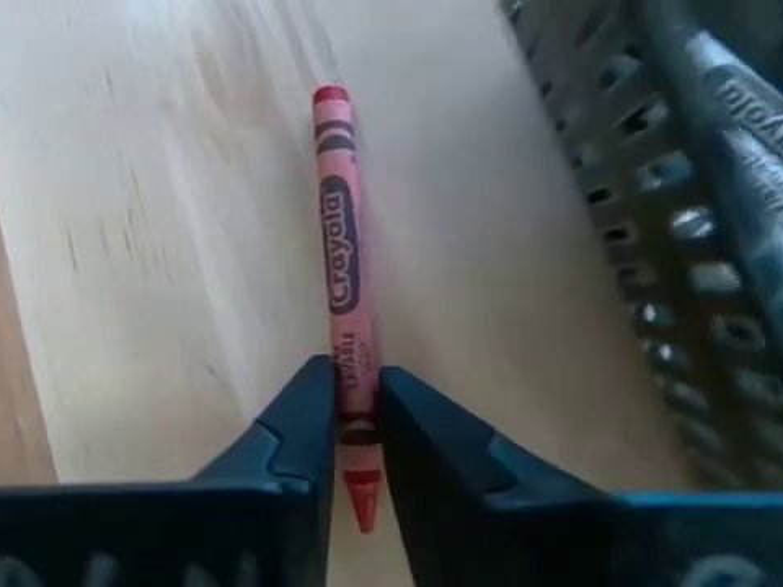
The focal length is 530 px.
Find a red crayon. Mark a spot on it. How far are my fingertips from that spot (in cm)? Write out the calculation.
Where the fingertips would meet: at (370, 385), depth: about 10.9 cm
Red crayon: at (353, 343), depth: about 10.0 cm
Forward = object depth - fingertip depth = 10.0 - 10.9 = -0.9 cm
Right of the fingertips: about -0.4 cm
Down from the fingertips: about -0.9 cm
Total distance = sqrt(forward^2 + right^2 + down^2) = sqrt((-0.9)^2 + (-0.4)^2 + (-0.9)^2) = 1.3 cm
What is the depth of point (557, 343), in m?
0.107
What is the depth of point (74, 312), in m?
0.117
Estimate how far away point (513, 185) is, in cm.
11.2
